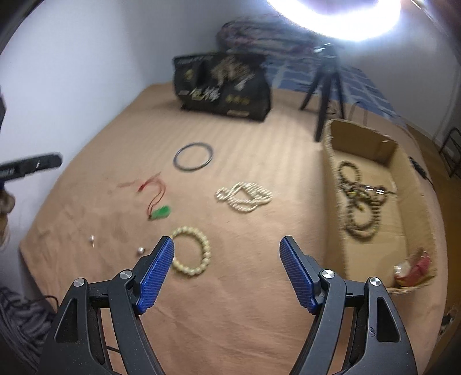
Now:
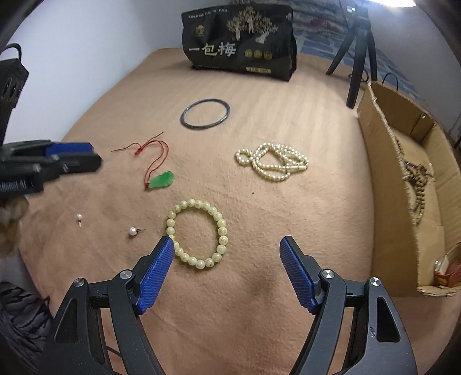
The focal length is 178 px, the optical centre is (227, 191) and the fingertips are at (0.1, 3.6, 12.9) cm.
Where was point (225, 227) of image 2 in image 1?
[209, 246]
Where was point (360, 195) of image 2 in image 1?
[314, 218]
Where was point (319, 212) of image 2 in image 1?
[278, 233]
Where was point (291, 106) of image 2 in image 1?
[262, 147]
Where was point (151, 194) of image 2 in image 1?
[154, 222]
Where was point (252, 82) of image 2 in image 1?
[232, 125]
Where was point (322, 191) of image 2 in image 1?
[281, 218]
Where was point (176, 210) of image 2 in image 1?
[173, 235]
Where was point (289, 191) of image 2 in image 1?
[255, 219]
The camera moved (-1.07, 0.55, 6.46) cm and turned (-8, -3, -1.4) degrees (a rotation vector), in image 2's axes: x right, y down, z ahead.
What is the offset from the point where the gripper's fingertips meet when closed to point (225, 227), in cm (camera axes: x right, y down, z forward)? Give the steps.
Match in image 1: (209, 246)
Lens distortion: small
Without the rotation = (209, 246) rotated by (8, 3, 1.4) degrees = (218, 219)
Disparity in y = 219 - 227 = -8 px, too small to triangulate
Depth by eye: about 15.0 cm
Right of the camera = (x - centre x) * depth / focal length = (225 - 227) * 15.0 / 178 = -0.2 cm
Down from the camera = (y - centre y) * depth / focal length = (227 - 191) * 15.0 / 178 = 3.0 cm
From the fingertips = (right, down, depth) - fingertips = (-0.2, 3.0, 15.0) - (0.1, 3.6, 12.9) = (-0.3, -0.6, 2.1) cm
If I closed now, would that point be between the fingertips? no
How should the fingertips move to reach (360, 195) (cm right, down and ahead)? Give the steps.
Match in image 1: (314, 218)
Lens distortion: too large to triangulate
Depth by eye: about 14.5 cm
Right of the camera: about 13.8 cm
Down from the camera: about 0.4 cm
From the fingertips = (right, down, depth) - fingertips = (13.8, 0.4, 14.5) - (0.1, 3.6, 12.9) = (13.7, -3.2, 1.6) cm
If I closed now, would that point be between the fingertips? no
